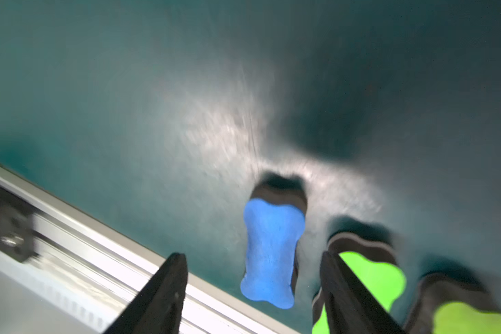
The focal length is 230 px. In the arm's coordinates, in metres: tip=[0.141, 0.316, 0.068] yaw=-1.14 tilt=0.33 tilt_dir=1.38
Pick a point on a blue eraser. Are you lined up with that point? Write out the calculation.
Blue eraser: at (273, 223)
Spot straight below the gripper: (272, 215)
Gap right in the image ≈ 0.001 m
Gap up in the image ≈ -0.005 m
Image right, in the arm's axes = (cos(yaw), sin(yaw)) = (cos(-1.14), sin(-1.14)) = (0.418, -0.909)
Image up, in the arm's axes = (-sin(yaw), cos(yaw)) = (0.909, 0.418)
Move = gap right · image right + gap up · image up = 0.001 · (0.418, -0.909) + (-0.005) · (0.909, 0.418) = (-0.004, -0.003) m
Target = tip + move = (0.141, 0.316) + (-0.004, -0.003) = (0.137, 0.313) m
Distance to move = √((-0.004)² + (-0.003)²) = 0.005 m
Lined up (within 0.02 m)? 0.005 < 0.02, so yes
